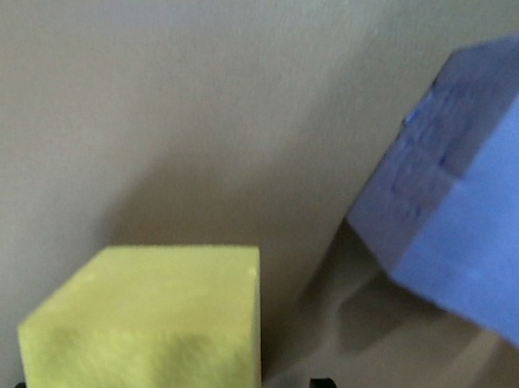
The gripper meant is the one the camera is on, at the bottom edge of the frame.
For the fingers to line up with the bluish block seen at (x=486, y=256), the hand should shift 7 cm to the right.
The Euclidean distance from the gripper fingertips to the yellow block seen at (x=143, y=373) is 6 cm.
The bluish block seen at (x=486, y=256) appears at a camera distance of 10 cm.
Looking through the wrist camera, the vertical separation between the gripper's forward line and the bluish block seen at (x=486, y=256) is 6 cm up.
